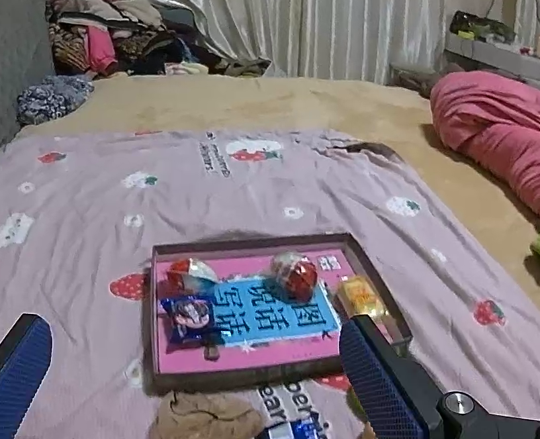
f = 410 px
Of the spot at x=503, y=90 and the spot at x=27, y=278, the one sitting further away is the spot at x=503, y=90.
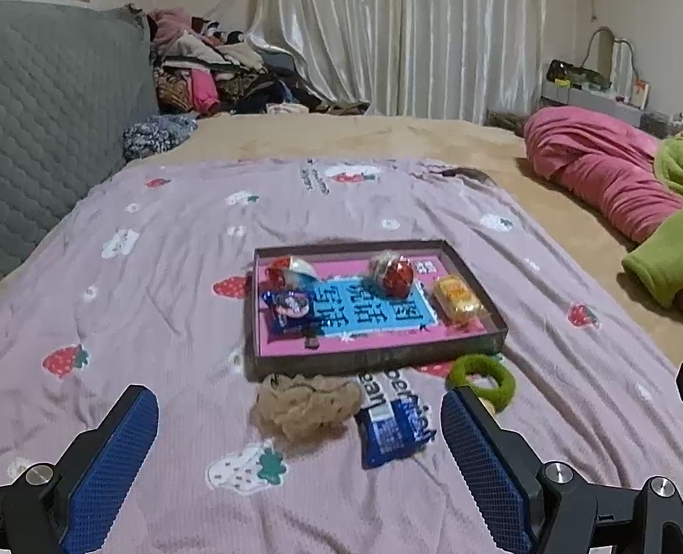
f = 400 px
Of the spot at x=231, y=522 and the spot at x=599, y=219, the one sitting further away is the spot at x=599, y=219.
